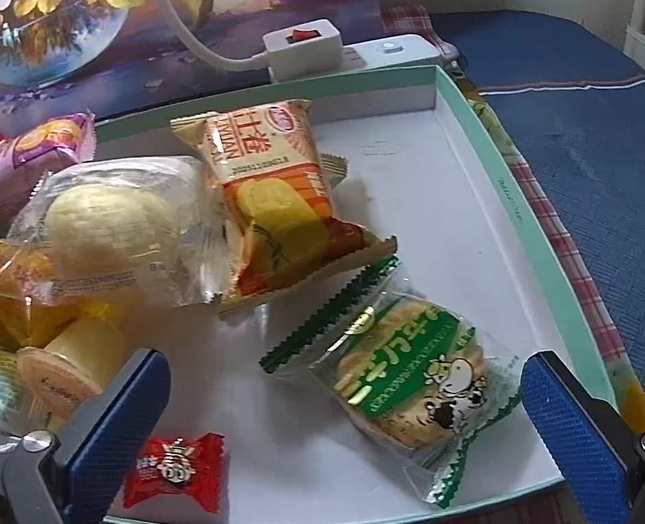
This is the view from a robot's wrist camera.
How much extra distance from the camera does the surface at (222, 121) have compared with the surface at (113, 254)? Tell me briefly. -> It's 3.4 cm farther away.
Judge whether the surface at (285, 106) lies more than 8 cm away from the camera. -> Yes
How far does the surface at (277, 486) sit from the surface at (359, 151)? Tell me briefly. -> Estimated: 18.0 cm.
